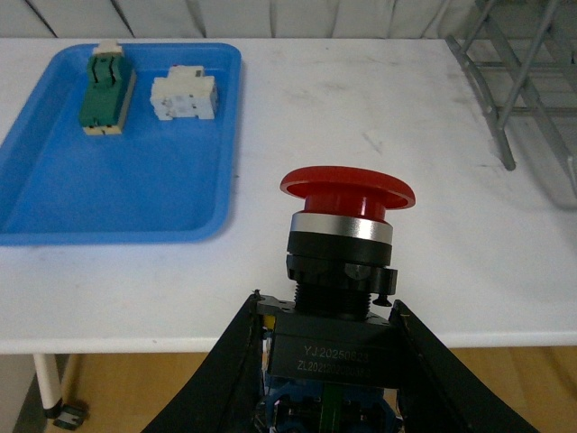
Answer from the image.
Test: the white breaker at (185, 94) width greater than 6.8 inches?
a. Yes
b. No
b.

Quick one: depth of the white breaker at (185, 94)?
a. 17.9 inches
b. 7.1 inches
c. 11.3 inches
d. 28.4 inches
a.

